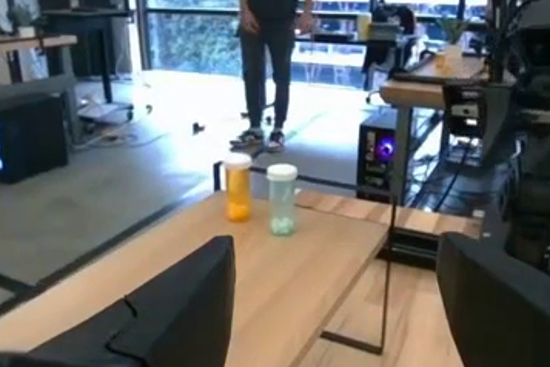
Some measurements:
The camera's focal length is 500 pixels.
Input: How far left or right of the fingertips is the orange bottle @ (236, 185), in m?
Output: Left: 0.062 m
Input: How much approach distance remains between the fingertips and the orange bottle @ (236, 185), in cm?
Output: 34.1 cm
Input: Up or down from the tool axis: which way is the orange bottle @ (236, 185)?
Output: Down
